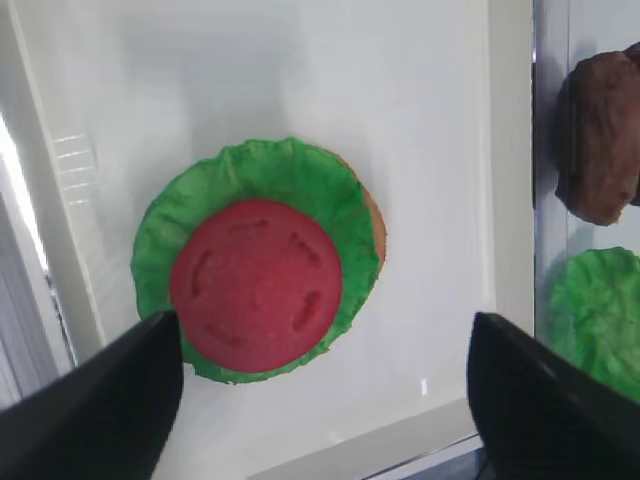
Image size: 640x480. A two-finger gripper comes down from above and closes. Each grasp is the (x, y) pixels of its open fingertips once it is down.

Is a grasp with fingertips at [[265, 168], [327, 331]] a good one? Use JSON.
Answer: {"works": true}

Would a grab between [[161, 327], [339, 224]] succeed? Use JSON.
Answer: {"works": true}

